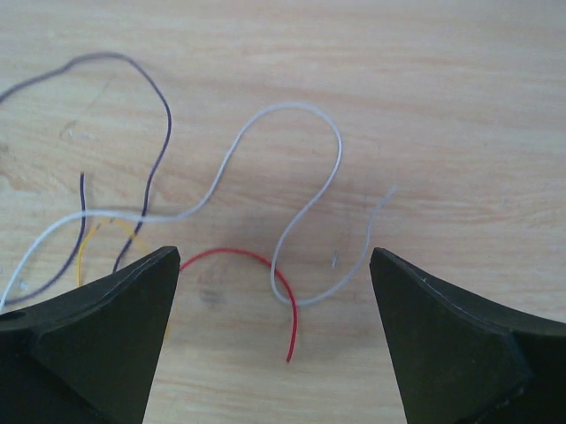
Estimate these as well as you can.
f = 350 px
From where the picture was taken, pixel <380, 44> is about 28.0 cm away.
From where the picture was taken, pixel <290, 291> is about 19.8 cm away.
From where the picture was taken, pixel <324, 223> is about 21.6 cm away.
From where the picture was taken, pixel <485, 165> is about 24.2 cm away.
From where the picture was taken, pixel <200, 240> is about 20.6 cm away.
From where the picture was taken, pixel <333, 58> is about 27.0 cm away.
